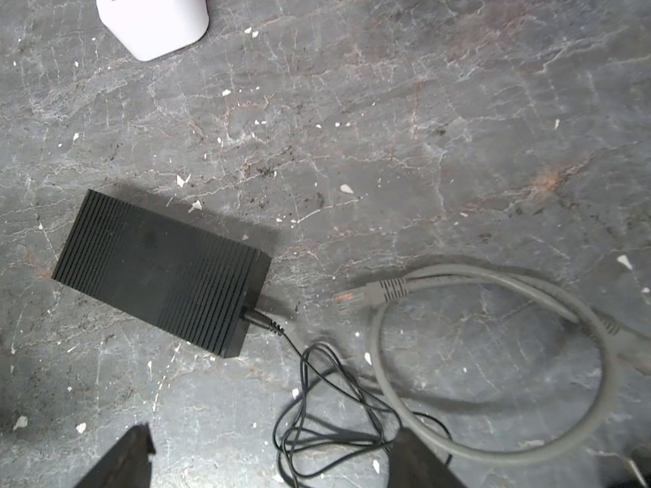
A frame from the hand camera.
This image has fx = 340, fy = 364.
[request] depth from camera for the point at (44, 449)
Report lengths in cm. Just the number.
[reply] 21.1
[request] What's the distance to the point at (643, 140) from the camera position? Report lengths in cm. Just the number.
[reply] 23.4
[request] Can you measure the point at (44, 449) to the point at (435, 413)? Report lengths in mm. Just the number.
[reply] 267
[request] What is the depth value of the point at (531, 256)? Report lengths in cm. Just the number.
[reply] 22.3
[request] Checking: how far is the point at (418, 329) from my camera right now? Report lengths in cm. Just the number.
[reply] 21.7
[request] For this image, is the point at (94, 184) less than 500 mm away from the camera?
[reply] Yes
